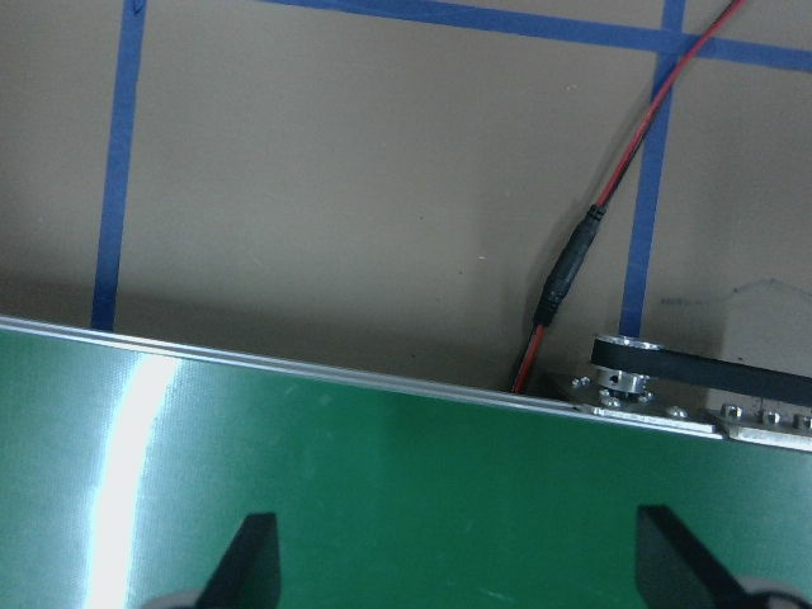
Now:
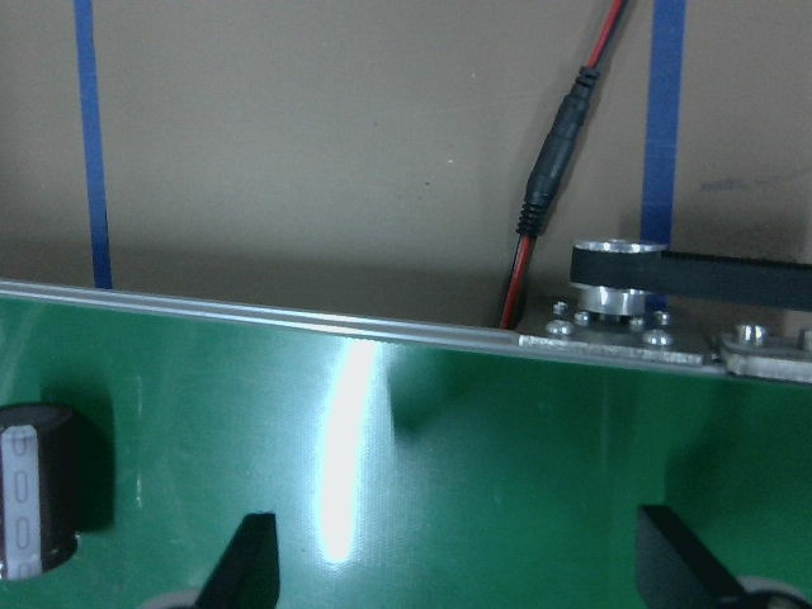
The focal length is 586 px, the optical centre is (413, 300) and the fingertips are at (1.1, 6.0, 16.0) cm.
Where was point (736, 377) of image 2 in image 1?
[732, 441]
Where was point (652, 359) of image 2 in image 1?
[675, 426]
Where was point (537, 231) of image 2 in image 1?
[550, 321]
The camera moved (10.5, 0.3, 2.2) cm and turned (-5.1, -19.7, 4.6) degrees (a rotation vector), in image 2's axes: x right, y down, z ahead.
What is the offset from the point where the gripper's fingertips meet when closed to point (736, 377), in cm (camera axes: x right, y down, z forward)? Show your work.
In image 1: (732, 441)
Lens distortion: small
Corrected for the turn = (732, 441) rotated by (5.1, 19.7, -4.6) degrees = (1072, 379)
Disparity in x = 1072 - 736 = 336 px
Pixels from centre = 1072 - 413 = 659 px
Depth = (focal length × move right - pixels from centre × move ahead) / disparity = (586 × 10.5 - 659 × 2.2) / 336 = (6153 - 1449.8) / 336 = 4703.2 / 336 = 14.0 cm
Right of the camera = (x - centre x) × depth / focal length = (736 - 413) × 14.0 / 586 = 7.7 cm
Down from the camera = (y - centre y) × depth / focal length = (377 - 300) × 14.0 / 586 = 1.8 cm
From the fingertips = (right, down, depth) - fingertips = (7.7, 1.8, 14.0) - (1.1, 6.0, 16.0) = (6.6, -4.2, -2.0) cm
Between the fingers? no
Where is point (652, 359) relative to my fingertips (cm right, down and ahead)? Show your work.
In image 1: (675, 426)
Lens distortion: small
Corrected for the turn = (675, 426) rotated by (5.1, 19.7, -4.6) degrees = (978, 362)
Disparity in x = 978 - 652 = 326 px
Pixels from centre = 978 - 413 = 565 px
Depth = (focal length × move right - pixels from centre × move ahead) / disparity = (586 × 10.5 - 565 × 2.2) / 326 = (6153 - 1243) / 326 = 4910 / 326 = 15.1 cm
Right of the camera = (x - centre x) × depth / focal length = (652 - 413) × 15.1 / 586 = 6.2 cm
Down from the camera = (y - centre y) × depth / focal length = (359 - 300) × 15.1 / 586 = 1.5 cm
From the fingertips = (right, down, depth) - fingertips = (6.2, 1.5, 15.1) - (1.1, 6.0, 16.0) = (5.1, -4.5, -0.9) cm
Between the fingers? no
